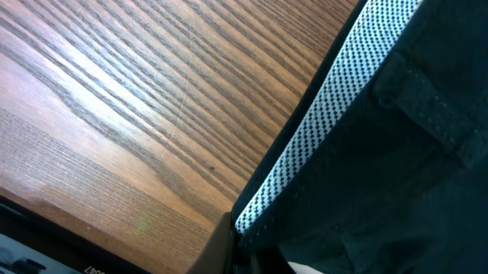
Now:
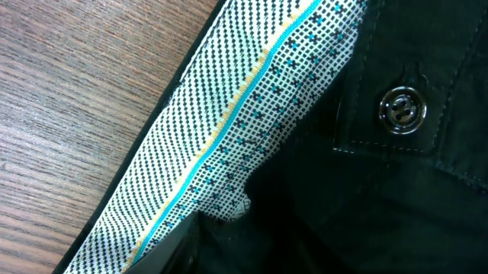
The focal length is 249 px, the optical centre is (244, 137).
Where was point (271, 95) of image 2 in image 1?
out of view
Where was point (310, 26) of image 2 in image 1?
out of view
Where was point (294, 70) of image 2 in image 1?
out of view
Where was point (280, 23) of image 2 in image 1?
out of view
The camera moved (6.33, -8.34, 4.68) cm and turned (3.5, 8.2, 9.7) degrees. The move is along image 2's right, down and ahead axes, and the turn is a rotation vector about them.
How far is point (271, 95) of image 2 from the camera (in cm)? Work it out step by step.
In image 1: out of view, so can't triangulate
Depth ≈ 8.1 cm
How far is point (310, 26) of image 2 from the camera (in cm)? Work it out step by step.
In image 1: out of view, so can't triangulate
Depth ≈ 7.3 cm
